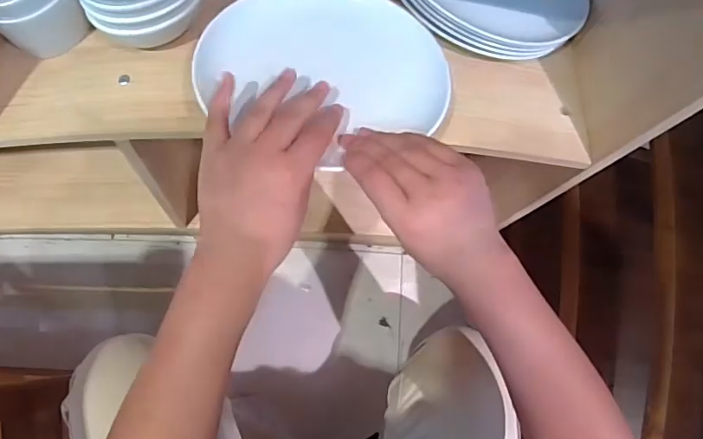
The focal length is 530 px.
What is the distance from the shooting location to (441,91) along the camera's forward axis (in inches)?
16.39

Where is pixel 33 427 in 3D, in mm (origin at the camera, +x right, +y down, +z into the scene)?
(-314, 196, 426)

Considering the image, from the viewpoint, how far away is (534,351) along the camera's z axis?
13.42 inches

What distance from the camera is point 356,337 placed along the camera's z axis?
0.836m

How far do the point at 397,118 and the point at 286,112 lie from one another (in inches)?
3.83

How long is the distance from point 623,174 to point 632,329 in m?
0.235

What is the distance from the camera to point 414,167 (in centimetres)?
34.4

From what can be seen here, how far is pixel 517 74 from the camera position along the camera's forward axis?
495mm

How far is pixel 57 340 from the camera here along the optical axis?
760 millimetres

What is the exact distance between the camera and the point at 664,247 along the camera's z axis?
1.554 feet

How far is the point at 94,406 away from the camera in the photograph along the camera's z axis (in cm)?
36.6

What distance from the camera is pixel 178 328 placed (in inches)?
12.98

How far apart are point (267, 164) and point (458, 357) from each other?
366 millimetres

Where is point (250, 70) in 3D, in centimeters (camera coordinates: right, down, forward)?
(-7.7, -12.0, 40.6)

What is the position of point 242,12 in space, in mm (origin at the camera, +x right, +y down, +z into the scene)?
(-83, -170, 400)
